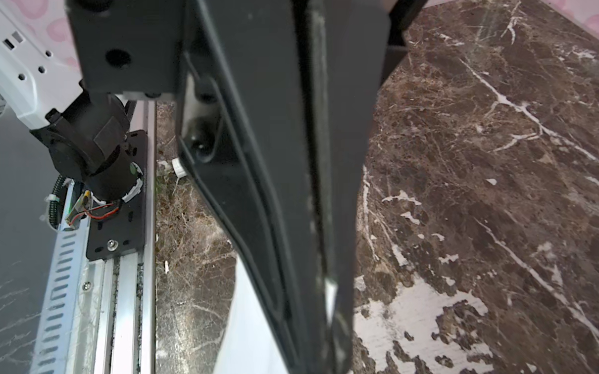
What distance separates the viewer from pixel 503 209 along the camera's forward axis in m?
0.401

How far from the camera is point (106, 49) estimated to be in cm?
8.0

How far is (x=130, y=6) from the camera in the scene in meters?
0.069

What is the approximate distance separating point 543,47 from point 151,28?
65.5cm

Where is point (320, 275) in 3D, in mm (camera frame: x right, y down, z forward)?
(4, 17, 68)

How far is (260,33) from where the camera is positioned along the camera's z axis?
0.068 metres

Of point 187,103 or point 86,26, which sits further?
point 187,103

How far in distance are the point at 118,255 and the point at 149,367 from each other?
131 mm

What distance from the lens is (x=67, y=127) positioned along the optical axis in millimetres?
308

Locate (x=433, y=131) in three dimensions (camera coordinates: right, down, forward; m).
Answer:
(0.180, -0.072, 0.473)

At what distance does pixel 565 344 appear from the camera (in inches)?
12.71

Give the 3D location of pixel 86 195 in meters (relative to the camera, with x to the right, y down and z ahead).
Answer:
(-0.291, 0.011, 0.428)

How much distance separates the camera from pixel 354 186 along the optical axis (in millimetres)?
73

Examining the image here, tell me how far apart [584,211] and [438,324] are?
211 millimetres

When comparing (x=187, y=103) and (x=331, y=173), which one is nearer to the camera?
(x=331, y=173)

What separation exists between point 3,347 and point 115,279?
12.7cm

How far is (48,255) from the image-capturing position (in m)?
0.392

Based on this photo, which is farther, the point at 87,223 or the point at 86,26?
the point at 87,223

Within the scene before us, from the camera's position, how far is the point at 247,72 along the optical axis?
0.066 metres

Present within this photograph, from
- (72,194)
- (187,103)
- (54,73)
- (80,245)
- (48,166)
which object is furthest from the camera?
(48,166)

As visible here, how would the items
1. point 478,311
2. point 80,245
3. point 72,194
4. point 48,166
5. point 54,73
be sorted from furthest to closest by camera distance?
point 48,166
point 72,194
point 80,245
point 478,311
point 54,73

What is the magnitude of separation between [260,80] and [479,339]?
0.346 meters

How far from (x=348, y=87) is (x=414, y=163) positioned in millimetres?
393
